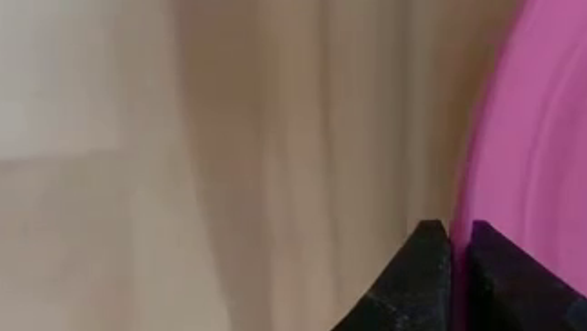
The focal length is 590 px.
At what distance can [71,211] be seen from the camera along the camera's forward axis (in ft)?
0.694

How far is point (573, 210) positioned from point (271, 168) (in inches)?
4.60

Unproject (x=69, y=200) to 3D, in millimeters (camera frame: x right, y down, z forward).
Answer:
(-71, 11, 210)

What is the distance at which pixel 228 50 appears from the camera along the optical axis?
0.665 ft

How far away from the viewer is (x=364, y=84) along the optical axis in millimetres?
215

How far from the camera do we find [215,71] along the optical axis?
0.204m

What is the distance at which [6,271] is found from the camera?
214mm

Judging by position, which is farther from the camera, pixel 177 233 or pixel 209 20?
pixel 177 233

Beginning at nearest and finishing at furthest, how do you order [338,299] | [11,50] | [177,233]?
1. [11,50]
2. [177,233]
3. [338,299]

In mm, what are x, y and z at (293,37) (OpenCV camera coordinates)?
(1, -44, 205)

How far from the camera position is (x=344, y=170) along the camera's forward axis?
225 mm

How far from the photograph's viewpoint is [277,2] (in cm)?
20.1

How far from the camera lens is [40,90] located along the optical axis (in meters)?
0.197

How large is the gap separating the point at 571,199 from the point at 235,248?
133mm

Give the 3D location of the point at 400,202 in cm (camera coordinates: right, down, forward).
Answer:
(4.3, 1.5, 23.5)

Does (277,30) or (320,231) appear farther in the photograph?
(320,231)

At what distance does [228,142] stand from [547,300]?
15.5 centimetres

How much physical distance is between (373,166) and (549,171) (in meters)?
0.107

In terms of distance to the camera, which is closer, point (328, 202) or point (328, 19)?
point (328, 19)

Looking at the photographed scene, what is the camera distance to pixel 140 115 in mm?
205

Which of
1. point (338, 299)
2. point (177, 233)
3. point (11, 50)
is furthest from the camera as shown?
point (338, 299)

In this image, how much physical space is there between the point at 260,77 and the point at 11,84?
74 mm

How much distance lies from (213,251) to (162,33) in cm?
8.0
